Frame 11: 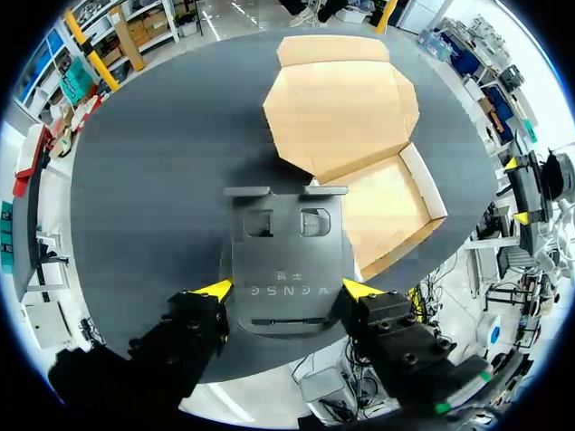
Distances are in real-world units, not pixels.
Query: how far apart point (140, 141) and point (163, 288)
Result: About 26.3 cm
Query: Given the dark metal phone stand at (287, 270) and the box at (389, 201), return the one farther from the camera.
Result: The box
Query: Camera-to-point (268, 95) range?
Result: About 17.0 cm
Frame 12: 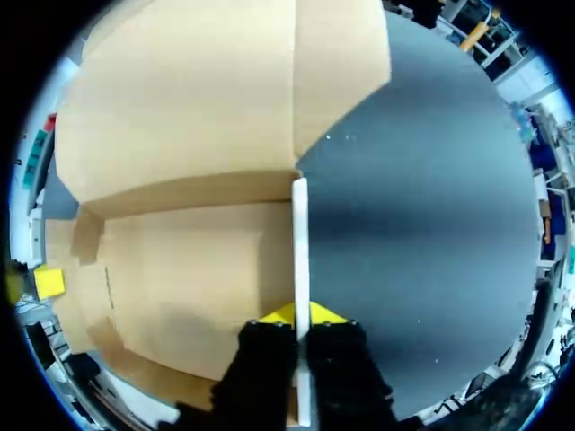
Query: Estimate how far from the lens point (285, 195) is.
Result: About 10.3 cm
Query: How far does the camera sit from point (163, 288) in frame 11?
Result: About 22.5 cm
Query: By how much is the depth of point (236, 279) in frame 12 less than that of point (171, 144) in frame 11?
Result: 15.0 cm
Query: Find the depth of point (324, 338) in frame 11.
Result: About 23.3 cm
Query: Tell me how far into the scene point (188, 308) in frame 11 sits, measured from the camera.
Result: About 6.6 cm
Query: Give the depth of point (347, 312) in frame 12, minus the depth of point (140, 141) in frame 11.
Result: -14.4 cm
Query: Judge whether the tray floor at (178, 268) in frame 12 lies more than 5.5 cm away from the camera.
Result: Yep
